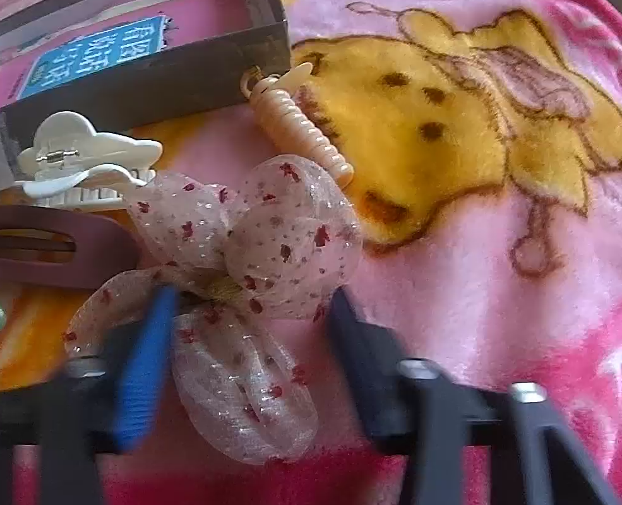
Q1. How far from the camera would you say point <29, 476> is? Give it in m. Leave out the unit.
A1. 0.095

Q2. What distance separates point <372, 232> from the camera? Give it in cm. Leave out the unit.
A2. 14.2

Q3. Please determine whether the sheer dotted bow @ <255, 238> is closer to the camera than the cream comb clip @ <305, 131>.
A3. yes

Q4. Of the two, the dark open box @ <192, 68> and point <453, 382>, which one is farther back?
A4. dark open box @ <192, 68>

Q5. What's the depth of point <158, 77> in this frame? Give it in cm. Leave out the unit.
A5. 15.8

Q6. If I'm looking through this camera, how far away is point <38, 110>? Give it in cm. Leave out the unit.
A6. 15.0

